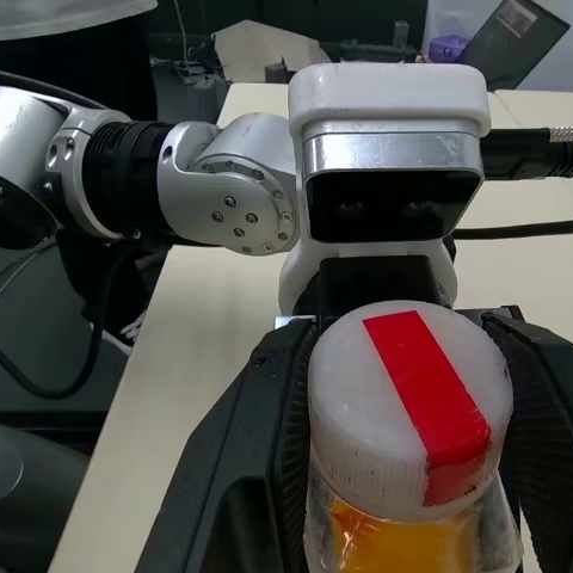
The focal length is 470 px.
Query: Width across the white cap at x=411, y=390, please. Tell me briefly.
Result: 3.4 cm wide.
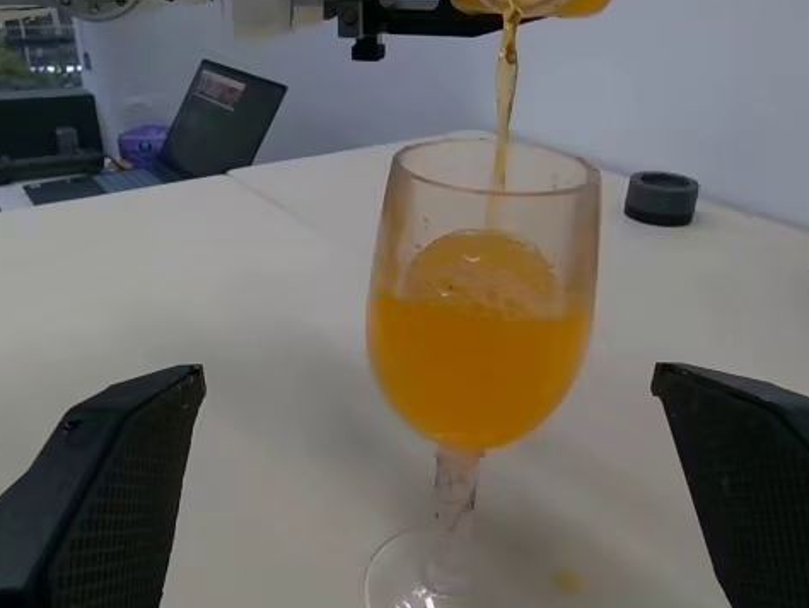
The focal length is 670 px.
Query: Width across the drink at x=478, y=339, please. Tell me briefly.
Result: 6.3 cm wide.
